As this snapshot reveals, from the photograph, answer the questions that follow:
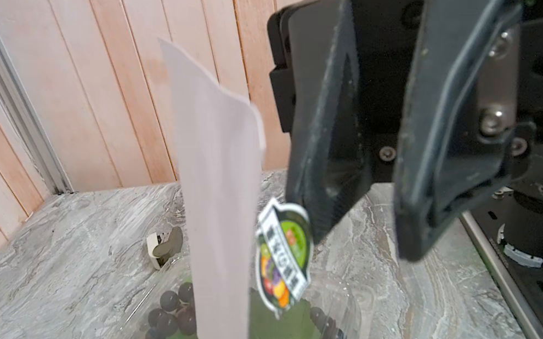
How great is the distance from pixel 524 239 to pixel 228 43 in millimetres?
486

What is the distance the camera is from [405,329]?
0.35 metres

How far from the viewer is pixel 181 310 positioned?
0.32 m

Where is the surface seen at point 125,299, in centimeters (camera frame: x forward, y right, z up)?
(43.6, -18.4, -15.3)

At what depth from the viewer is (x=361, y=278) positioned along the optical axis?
0.41 meters

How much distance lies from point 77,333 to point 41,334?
0.05 meters

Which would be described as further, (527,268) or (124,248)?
(124,248)

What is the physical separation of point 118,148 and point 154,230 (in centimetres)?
25.4

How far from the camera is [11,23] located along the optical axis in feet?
2.07

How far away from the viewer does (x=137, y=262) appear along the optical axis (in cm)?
49.2

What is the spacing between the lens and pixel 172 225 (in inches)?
21.68

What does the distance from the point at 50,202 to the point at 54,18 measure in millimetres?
311

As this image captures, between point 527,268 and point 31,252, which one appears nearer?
point 527,268

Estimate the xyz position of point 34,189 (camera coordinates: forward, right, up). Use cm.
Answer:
(70.5, -48.1, -3.8)

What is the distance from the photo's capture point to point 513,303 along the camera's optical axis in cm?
36.6

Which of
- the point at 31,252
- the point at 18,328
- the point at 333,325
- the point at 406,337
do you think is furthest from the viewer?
the point at 31,252

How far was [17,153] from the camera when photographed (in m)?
0.68
